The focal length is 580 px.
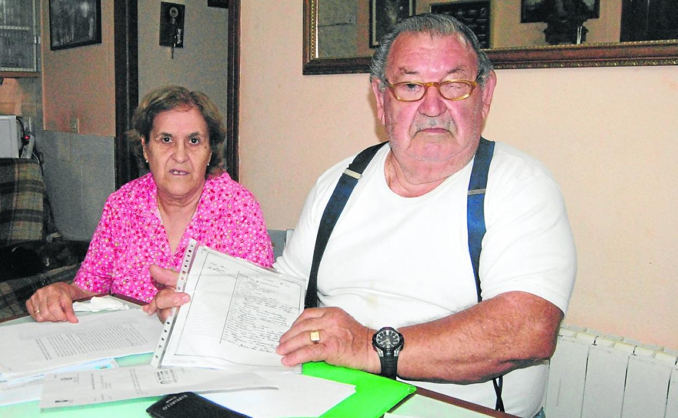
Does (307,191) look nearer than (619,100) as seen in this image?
No

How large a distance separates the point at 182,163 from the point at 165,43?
1.90 metres

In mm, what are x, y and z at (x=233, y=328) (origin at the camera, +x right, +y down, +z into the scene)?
(-192, 218, 1065)

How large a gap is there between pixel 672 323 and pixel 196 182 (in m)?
1.46

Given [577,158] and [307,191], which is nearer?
[577,158]

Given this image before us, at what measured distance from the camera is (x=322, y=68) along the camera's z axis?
226 cm

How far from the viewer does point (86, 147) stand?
360 cm

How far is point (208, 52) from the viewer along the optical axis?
3.75m

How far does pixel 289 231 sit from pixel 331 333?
1.03m

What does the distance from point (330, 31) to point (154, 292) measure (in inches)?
45.5

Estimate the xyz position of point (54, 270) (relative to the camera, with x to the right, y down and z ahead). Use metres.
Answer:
(-1.23, 0.26, 2.52)

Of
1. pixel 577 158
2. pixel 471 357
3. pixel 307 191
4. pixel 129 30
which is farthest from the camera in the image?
pixel 129 30

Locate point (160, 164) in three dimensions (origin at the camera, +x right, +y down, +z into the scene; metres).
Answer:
(-0.58, -0.14, 1.90)

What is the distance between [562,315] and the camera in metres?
1.18

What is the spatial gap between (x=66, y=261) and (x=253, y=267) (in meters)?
1.70

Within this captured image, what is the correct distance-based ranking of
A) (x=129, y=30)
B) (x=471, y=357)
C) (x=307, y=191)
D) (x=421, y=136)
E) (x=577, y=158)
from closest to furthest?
(x=471, y=357), (x=421, y=136), (x=577, y=158), (x=307, y=191), (x=129, y=30)

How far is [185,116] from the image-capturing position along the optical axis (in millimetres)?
1931

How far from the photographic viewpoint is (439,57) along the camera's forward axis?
136 centimetres

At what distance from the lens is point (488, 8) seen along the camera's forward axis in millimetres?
1757

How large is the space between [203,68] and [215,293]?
2.92 m

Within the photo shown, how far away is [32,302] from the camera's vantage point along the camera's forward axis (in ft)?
4.48

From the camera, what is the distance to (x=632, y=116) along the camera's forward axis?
5.15 ft
